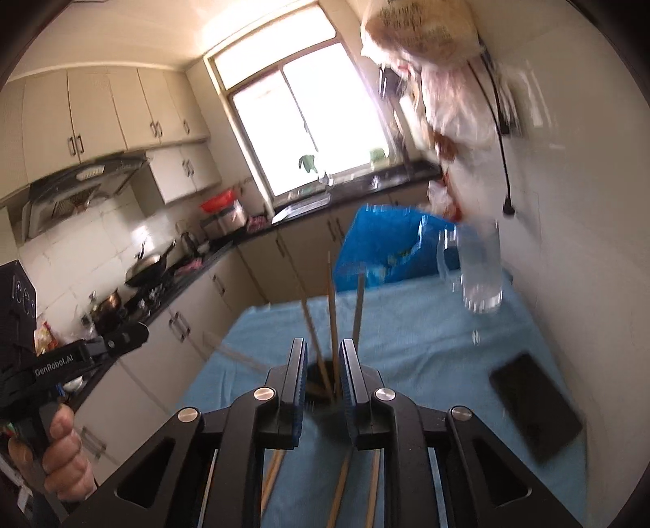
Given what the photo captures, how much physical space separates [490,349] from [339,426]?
25.0cm

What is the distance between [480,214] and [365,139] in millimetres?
1302

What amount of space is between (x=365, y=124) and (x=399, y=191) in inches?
31.97

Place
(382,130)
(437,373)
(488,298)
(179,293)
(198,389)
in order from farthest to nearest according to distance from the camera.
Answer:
(382,130) → (179,293) → (198,389) → (488,298) → (437,373)

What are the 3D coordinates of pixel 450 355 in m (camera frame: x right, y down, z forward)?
(0.199, 0.113, 0.336)

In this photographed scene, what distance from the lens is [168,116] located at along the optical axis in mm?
1337

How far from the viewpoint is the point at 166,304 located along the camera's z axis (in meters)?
1.075

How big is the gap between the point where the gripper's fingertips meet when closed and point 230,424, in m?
0.072

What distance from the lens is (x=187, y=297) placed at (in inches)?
47.57

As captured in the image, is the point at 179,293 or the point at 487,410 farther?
the point at 179,293

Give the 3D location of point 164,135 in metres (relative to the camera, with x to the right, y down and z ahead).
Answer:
(-1.130, -1.058, 1.307)

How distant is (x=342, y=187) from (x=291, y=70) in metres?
1.187

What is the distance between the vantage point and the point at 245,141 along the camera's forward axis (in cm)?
189.1

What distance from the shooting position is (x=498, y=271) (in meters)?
0.345

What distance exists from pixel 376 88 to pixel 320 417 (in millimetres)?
1993

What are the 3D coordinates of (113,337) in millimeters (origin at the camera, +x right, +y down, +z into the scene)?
(-165, 45, 144)

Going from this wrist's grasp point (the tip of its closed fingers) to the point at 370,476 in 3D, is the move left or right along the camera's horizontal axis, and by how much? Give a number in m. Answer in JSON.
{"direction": "right", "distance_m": 0.058}

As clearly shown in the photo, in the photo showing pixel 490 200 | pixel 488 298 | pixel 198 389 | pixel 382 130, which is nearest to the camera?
pixel 488 298

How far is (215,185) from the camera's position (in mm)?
2047

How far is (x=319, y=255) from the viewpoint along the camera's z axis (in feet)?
5.252

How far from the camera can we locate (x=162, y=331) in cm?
101.5

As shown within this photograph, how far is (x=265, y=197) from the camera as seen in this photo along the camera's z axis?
186.7 centimetres

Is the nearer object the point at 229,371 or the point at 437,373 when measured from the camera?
the point at 437,373

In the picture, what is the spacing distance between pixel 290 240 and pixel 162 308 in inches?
35.06

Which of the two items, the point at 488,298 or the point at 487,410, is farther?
the point at 488,298

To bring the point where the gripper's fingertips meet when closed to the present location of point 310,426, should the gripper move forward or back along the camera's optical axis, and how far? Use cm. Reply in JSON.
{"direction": "forward", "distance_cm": 19.4}

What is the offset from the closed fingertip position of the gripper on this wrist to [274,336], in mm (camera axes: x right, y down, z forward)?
(-107, 91, 434)
